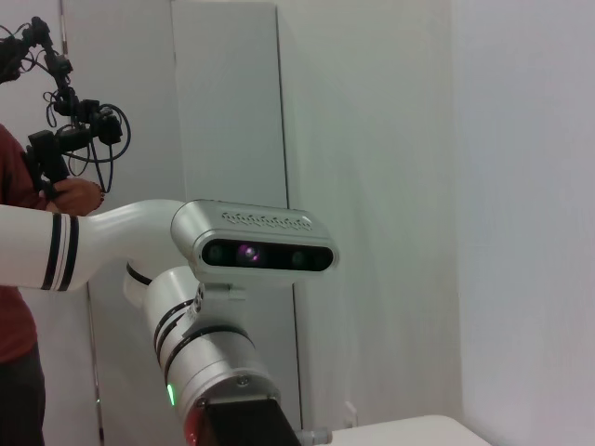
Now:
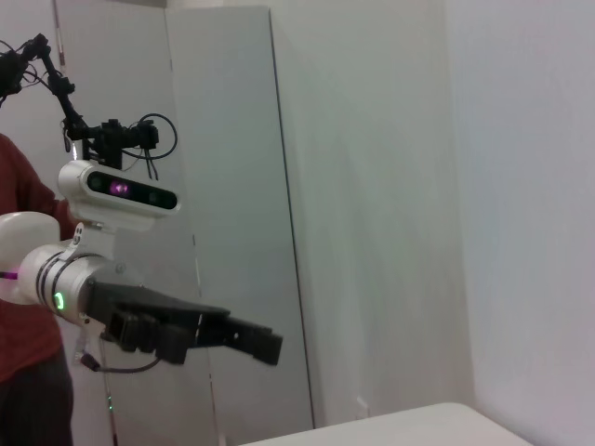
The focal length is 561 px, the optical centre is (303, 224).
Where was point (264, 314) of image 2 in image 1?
[257, 313]
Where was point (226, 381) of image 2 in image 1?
hidden
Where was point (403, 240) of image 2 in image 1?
[398, 246]
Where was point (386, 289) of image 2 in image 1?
[379, 294]
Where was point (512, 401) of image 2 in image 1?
[500, 417]
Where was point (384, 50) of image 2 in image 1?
[388, 54]
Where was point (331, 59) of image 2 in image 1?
[335, 59]
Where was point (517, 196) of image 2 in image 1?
[514, 209]
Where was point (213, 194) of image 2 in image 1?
[211, 190]
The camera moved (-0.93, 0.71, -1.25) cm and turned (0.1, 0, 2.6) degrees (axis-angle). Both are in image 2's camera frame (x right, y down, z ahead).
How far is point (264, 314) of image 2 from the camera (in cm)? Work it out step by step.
Match in image 1: (257, 313)
Lens distortion: small
Corrected for the turn = (257, 313) rotated by (-0.1, 0, -2.6) degrees = (261, 316)
Parallax in x = 261 - 264 = -3 px, too small to triangulate
Estimated depth ~ 204.4 cm
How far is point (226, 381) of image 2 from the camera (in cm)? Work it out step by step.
Match in image 1: hidden, so can't triangulate
Estimated depth ~ 204.6 cm
